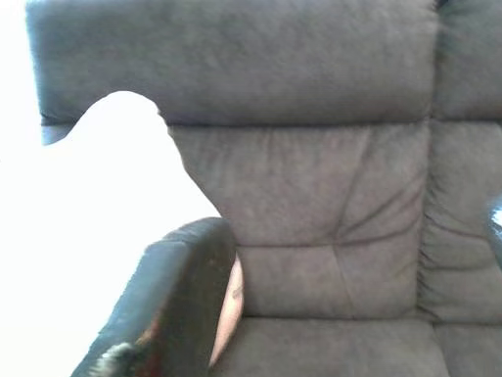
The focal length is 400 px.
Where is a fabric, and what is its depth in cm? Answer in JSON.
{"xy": [284, 63], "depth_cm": 57.3}
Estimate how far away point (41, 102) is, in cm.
66.2
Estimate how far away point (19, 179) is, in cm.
35.6
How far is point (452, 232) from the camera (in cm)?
61.2
